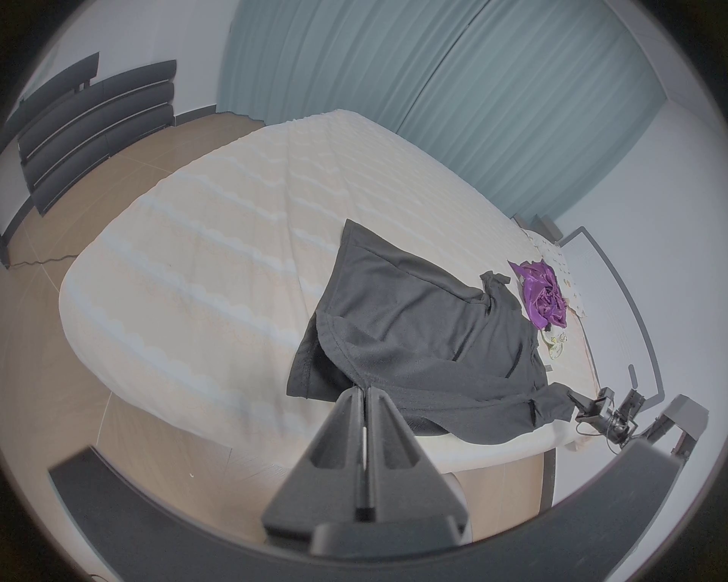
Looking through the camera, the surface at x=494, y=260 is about 57.2 cm away.
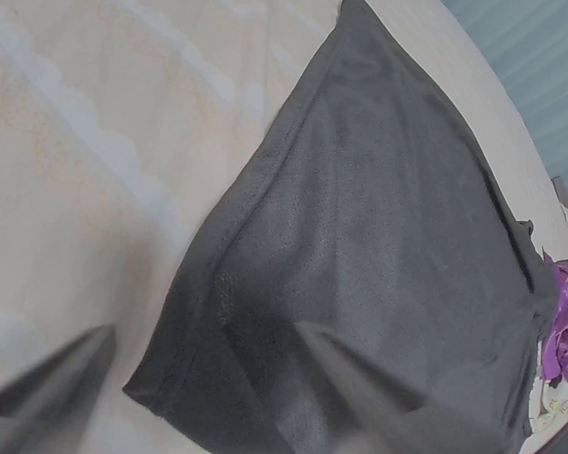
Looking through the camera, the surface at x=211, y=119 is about 13.1 cm away.
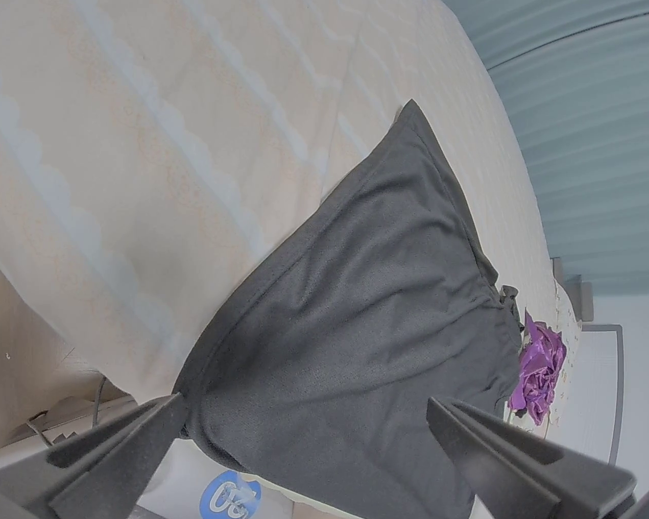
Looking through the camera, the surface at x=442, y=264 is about 29.9 cm away.
